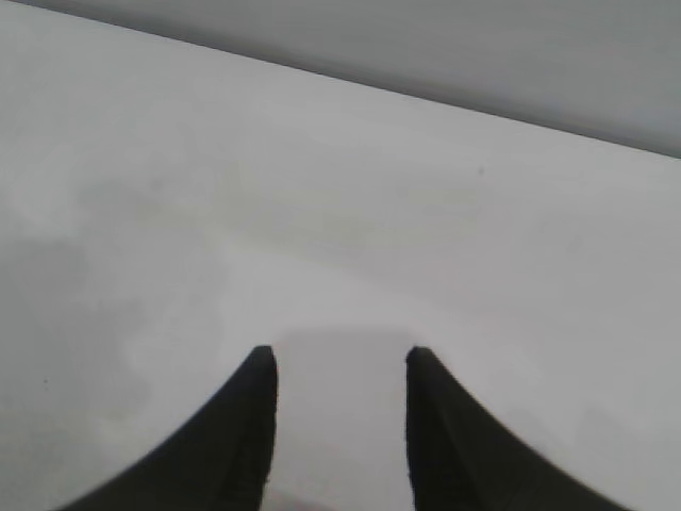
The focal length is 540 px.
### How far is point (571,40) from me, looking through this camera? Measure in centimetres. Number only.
34.7

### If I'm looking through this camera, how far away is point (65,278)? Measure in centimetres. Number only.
28.6

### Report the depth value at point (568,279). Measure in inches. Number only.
11.7

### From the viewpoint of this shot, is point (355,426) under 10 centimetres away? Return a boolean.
False

